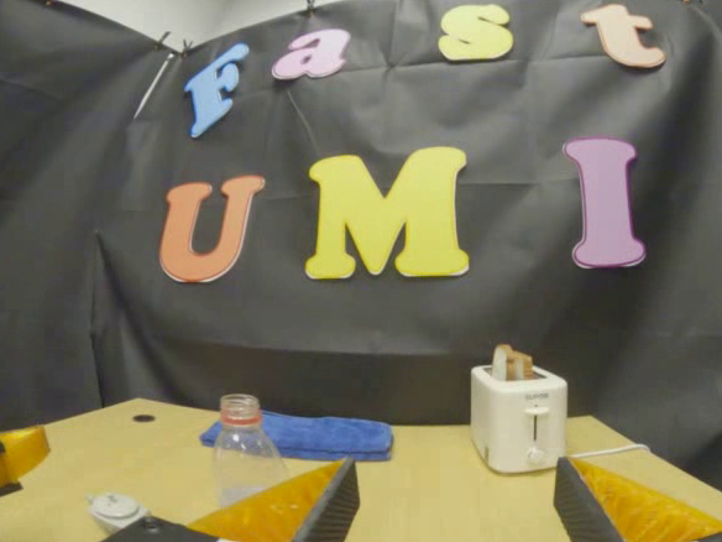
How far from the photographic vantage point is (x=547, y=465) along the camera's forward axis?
18.33 inches

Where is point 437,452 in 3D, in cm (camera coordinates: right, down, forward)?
(11.7, 35.7, 62.1)

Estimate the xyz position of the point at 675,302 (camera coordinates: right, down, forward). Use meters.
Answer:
(0.567, 0.061, 0.563)

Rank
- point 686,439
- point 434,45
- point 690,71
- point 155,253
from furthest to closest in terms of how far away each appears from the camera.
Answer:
point 155,253, point 434,45, point 690,71, point 686,439

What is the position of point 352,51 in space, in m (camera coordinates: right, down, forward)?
(-0.069, -0.742, 1.041)

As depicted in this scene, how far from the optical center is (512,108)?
80.2 centimetres

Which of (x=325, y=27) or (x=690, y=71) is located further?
(x=325, y=27)

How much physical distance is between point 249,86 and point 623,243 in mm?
1217

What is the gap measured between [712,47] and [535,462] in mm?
1145

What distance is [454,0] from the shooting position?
972 mm

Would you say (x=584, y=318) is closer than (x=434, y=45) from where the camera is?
Yes

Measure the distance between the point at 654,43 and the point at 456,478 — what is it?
1.188 meters

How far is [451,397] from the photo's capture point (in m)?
0.747

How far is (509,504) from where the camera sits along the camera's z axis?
0.395m

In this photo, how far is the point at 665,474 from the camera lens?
1.165 ft

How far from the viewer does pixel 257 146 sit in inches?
41.97

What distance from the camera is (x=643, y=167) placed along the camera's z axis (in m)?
0.619

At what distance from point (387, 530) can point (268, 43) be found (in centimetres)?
156.7

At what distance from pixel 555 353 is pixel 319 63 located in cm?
110.8

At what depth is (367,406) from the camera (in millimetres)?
805

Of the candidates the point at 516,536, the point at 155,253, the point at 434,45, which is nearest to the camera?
the point at 516,536

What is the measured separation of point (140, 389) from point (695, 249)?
4.823 feet
